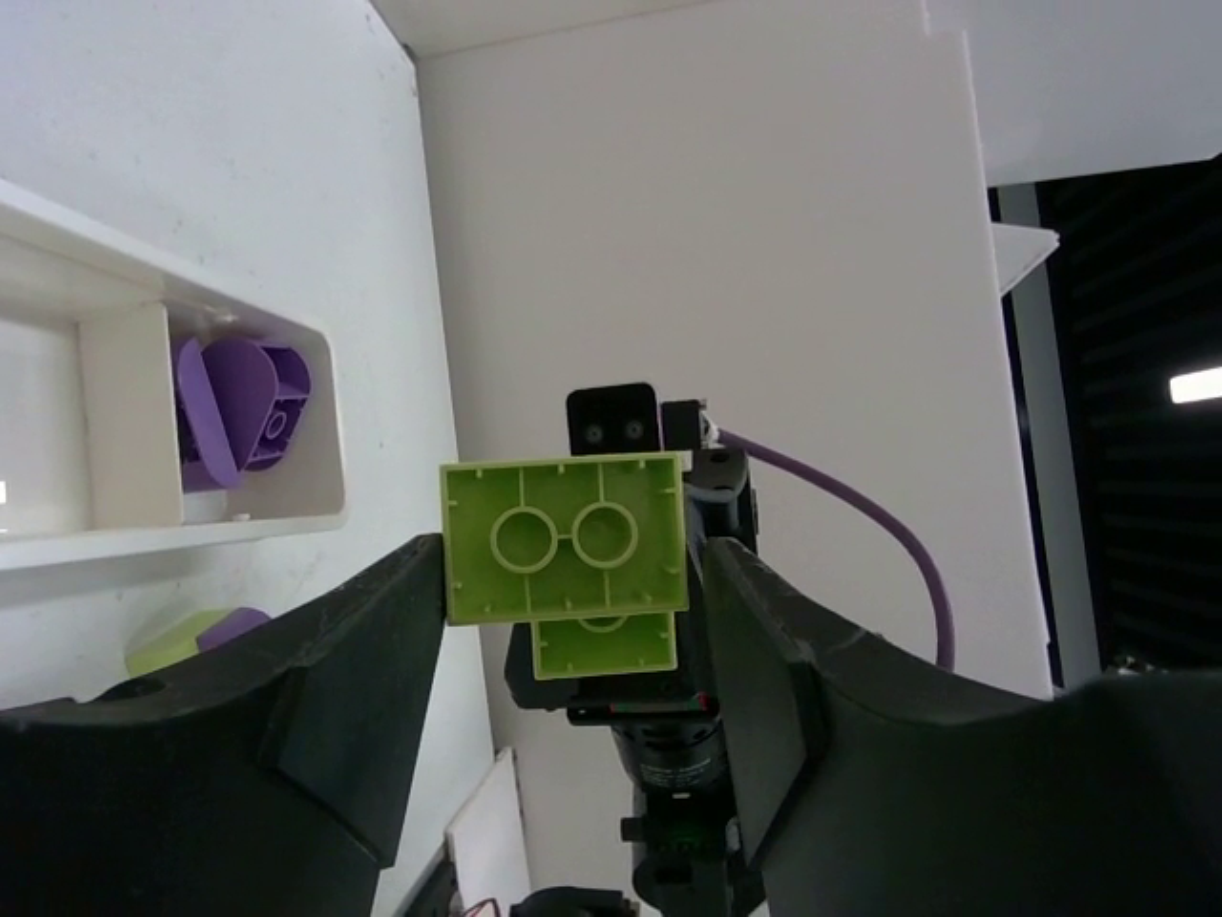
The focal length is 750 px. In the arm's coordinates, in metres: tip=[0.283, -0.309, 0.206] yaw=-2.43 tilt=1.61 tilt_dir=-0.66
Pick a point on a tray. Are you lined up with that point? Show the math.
Tray: at (115, 501)
Spot straight below the gripper: (585, 550)
Error right in the picture ~ 0.040 m (measured parallel to the ground, though from here the point appears left of the landing spot)
Error up in the picture ~ 0.098 m
Picture right, in the arm's axes = (cos(yaw), sin(yaw)) = (cos(-2.43), sin(-2.43)) = (-0.757, -0.653)
Picture up, in the arm's axes = (-sin(yaw), cos(yaw)) = (0.653, -0.757)
Move = error right * picture right + error up * picture up = 0.040 * (-0.757, -0.653) + 0.098 * (0.653, -0.757) = (0.034, -0.100) m
New position = tip + move = (0.283, -0.309) + (0.034, -0.100) = (0.317, -0.409) m
Length of the move = sqrt(0.034**2 + (-0.100)**2) = 0.106 m
Lined up (within 0.02 m)? 0.106 >= 0.02, so no
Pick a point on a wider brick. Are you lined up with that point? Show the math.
Wider brick: at (568, 541)
Spot straight below the gripper: (585, 550)
Error right in the picture ~ -0.001 m
Error up in the picture ~ 0.002 m
Picture right, in the arm's axes = (cos(yaw), sin(yaw)) = (cos(-2.43), sin(-2.43)) = (-0.757, -0.653)
Picture up, in the arm's axes = (-sin(yaw), cos(yaw)) = (0.653, -0.757)
Move = error right * picture right + error up * picture up = -0.001 * (-0.757, -0.653) + 0.002 * (0.653, -0.757) = (0.002, -0.001) m
New position = tip + move = (0.283, -0.309) + (0.002, -0.001) = (0.285, -0.310) m
Length of the move = sqrt(0.002**2 + (-0.001)**2) = 0.002 m
Lined up (within 0.02 m)? 0.002 < 0.02, so yes
